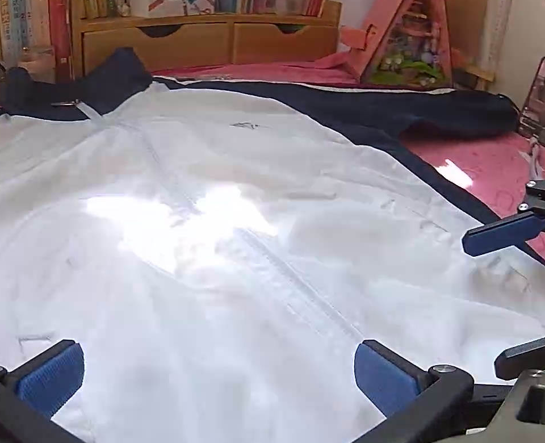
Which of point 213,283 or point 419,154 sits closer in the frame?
point 213,283

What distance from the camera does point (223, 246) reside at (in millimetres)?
243

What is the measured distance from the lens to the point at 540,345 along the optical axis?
16.4 cm

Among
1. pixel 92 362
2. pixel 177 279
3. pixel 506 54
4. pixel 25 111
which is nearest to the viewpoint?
pixel 92 362

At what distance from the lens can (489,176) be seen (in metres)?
0.446

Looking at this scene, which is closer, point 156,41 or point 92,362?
point 92,362

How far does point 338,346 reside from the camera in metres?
0.185

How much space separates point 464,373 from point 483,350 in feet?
0.420

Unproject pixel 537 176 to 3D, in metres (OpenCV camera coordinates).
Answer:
(0.341, -0.060, 0.464)

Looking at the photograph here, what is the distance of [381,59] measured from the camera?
2.122ft

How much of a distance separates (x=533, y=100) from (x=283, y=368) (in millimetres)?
702

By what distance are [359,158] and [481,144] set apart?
270 mm

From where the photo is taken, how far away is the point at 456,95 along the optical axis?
621 mm

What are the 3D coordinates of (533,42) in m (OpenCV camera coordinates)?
(0.491, -0.331, 0.626)

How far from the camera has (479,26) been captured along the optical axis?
0.680m

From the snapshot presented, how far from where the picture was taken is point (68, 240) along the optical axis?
0.735ft

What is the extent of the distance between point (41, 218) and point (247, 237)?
0.421 feet
